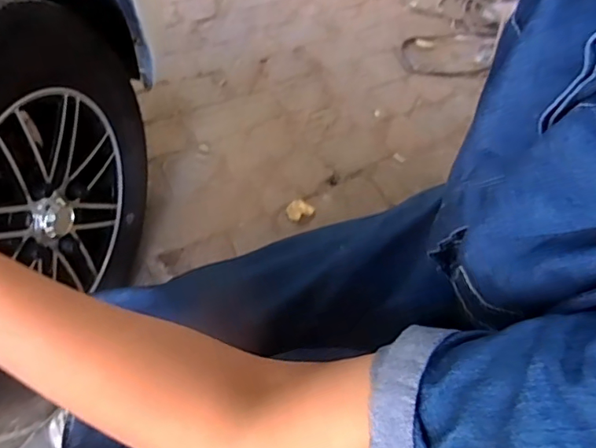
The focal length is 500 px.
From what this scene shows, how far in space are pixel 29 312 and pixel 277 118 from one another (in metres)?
0.956

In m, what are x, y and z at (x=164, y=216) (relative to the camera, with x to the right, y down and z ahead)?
(-0.269, -0.015, 1.006)

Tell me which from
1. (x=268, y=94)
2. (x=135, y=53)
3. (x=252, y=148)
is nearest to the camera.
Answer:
(x=135, y=53)

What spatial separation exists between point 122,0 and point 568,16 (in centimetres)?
67.5

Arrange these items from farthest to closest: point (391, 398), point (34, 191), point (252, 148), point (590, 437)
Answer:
1. point (252, 148)
2. point (34, 191)
3. point (391, 398)
4. point (590, 437)

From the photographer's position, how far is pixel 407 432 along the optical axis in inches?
7.85

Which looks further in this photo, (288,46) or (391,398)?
(288,46)

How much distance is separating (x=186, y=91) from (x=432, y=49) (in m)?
0.649

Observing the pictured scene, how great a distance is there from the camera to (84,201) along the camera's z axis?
0.738 meters

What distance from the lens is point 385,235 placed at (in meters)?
0.450

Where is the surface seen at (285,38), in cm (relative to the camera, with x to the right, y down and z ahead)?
(-3.4, -50.7, 135.5)

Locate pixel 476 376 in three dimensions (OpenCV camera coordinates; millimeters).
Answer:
(71, 61, 201)

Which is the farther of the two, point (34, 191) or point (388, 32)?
point (388, 32)

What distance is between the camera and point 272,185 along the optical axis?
1.042 m

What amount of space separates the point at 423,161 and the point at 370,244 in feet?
2.255

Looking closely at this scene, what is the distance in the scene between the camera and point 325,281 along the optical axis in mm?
424

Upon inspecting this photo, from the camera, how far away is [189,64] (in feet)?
4.204

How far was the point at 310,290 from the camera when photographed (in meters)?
0.416

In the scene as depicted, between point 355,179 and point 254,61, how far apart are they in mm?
482

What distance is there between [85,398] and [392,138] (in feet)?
3.162

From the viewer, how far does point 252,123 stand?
116.8 cm

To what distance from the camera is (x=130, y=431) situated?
0.874 ft

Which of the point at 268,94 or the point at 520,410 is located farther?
the point at 268,94
